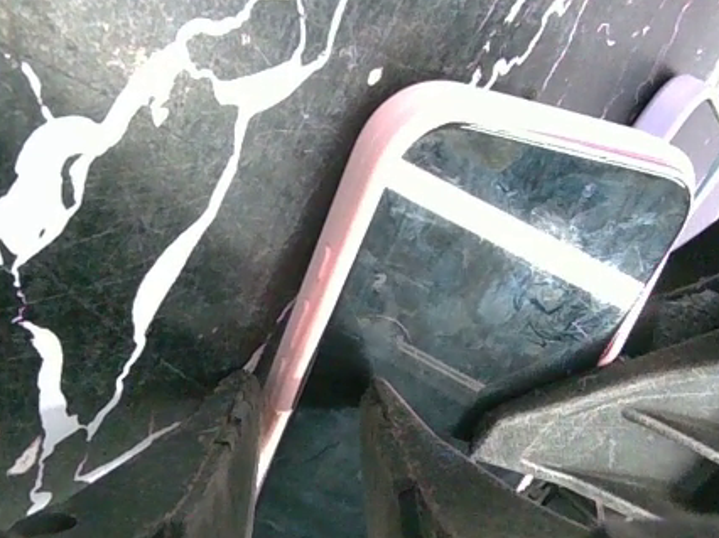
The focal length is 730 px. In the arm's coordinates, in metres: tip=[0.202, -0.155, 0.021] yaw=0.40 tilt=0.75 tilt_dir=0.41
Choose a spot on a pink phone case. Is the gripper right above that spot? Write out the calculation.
Pink phone case: at (436, 103)
Where the gripper would land: (304, 382)
Offset right in the image ≈ 0.031 m
Offset up in the image ≈ 0.052 m
Image right, in the arm's axes = (cos(yaw), sin(yaw)) = (cos(0.40), sin(0.40)) = (0.921, 0.389)
Image up, in the arm's axes = (-sin(yaw), cos(yaw)) = (-0.389, 0.921)
Move = offset right × image right + offset up × image up = 0.031 × (0.921, 0.389) + 0.052 × (-0.389, 0.921) = (0.008, 0.060) m
New position = tip + move = (0.202, -0.155) + (0.008, 0.060) = (0.210, -0.095) m
Length of the move = √(0.008² + 0.060²) = 0.061 m
Lined up (within 0.02 m)? 0.061 ≥ 0.02, so no
